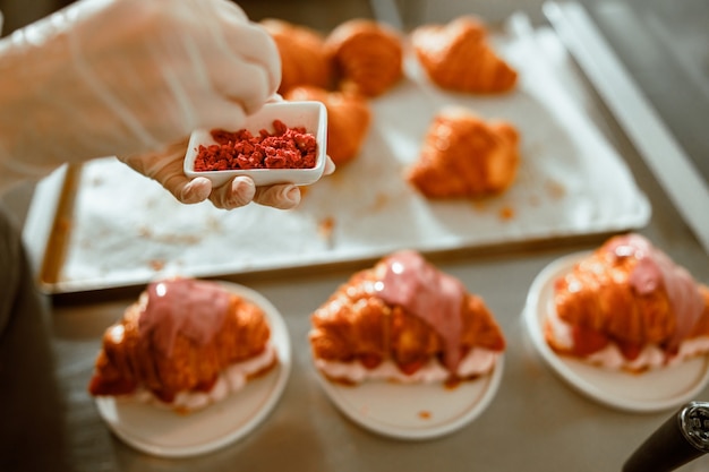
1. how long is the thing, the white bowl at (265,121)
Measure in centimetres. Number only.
7.8
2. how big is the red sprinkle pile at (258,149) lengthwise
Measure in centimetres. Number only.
6.2
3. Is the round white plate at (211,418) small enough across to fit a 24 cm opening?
Yep.
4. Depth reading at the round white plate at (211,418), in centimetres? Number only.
71.8
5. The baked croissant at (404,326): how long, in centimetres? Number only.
14.2
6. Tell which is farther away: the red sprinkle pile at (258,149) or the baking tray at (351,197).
baking tray
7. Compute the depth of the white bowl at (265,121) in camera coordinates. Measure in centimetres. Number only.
51.0
